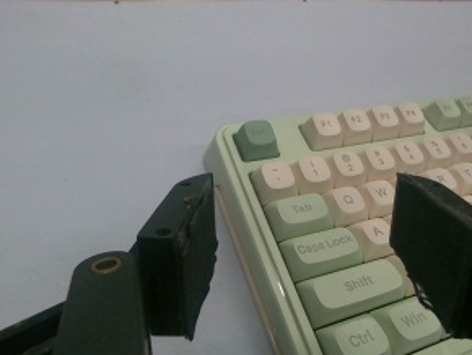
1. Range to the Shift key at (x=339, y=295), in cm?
13.0 cm
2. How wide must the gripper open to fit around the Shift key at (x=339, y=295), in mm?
16 mm
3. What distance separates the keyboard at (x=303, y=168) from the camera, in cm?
16.4 cm
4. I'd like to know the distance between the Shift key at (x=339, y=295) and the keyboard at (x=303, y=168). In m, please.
0.061 m
